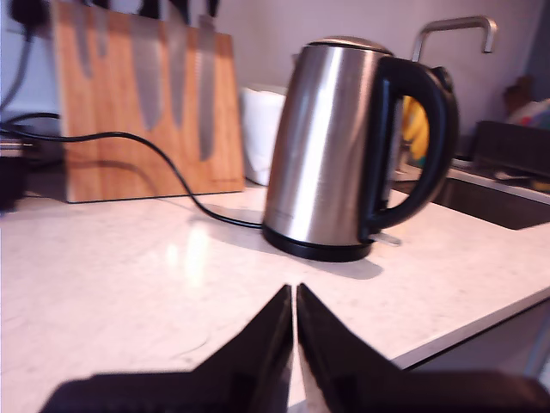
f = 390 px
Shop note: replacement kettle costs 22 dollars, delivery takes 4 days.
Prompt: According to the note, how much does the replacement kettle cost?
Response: The replacement kettle costs 22 dollars.

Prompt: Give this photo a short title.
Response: Kettle on a kitchen counter

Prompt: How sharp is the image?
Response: It is somewhat soft and grainy, with the gripper at the bottom looking blurry.

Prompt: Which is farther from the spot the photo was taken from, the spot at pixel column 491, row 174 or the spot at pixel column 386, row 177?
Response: the spot at pixel column 491, row 174

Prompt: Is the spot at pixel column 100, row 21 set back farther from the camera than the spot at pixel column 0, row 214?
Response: yes

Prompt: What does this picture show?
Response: A steel electric kettle with a black handle stands on a pale kitchen counter, with knives on a wooden board behind it and a sink off to the right.

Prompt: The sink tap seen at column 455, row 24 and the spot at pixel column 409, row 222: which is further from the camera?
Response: the sink tap seen at column 455, row 24

